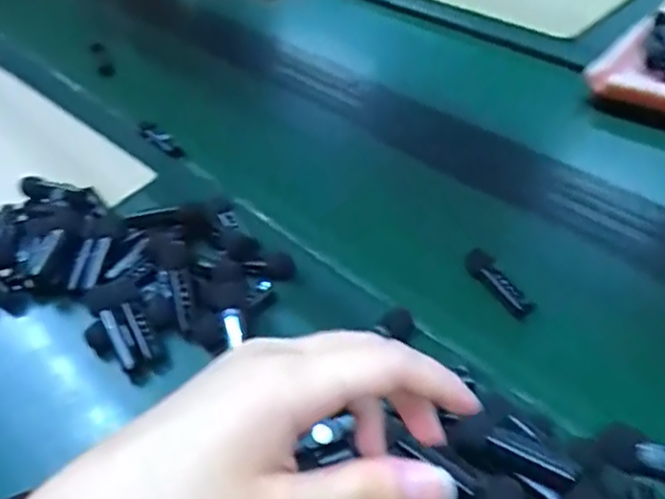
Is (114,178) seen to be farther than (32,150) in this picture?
No

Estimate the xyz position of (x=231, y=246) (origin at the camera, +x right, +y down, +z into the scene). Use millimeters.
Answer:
(-80, -3, 467)

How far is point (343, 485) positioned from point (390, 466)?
0.017 meters

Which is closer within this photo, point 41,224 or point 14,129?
point 41,224

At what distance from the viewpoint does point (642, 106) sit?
0.603 meters

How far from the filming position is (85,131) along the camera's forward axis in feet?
2.083

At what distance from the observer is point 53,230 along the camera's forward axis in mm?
477

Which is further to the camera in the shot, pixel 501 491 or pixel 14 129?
pixel 14 129

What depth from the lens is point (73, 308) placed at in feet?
1.541

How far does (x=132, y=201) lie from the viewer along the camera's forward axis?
549mm

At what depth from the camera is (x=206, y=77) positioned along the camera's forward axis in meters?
0.897

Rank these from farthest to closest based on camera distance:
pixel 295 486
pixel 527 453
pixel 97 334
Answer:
pixel 97 334 > pixel 527 453 > pixel 295 486

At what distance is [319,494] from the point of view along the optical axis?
0.161 metres

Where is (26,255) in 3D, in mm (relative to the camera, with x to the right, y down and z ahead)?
(-250, 5, 481)

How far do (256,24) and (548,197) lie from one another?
703 mm

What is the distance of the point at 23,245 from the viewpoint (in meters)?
0.484

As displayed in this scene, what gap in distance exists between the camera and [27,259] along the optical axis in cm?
48.1

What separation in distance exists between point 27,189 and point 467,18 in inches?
24.10

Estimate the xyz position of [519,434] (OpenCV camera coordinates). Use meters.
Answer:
(0.101, 0.100, 0.318)

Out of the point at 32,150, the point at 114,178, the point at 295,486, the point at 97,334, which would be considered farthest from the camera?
the point at 32,150

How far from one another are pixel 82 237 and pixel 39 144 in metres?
0.270

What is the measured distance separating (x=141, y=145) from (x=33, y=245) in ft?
0.574
